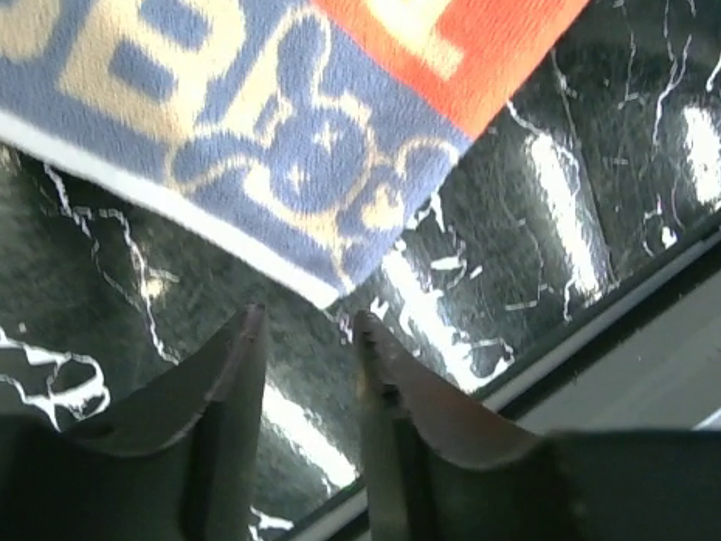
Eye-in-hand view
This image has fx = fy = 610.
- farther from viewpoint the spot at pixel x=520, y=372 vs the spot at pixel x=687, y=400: spot at pixel x=687, y=400
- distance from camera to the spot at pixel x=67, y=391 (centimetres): 20.0
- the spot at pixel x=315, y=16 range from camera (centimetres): 15.4
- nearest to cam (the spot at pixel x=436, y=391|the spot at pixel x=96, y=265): spot at pixel x=436, y=391
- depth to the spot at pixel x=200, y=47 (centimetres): 14.4
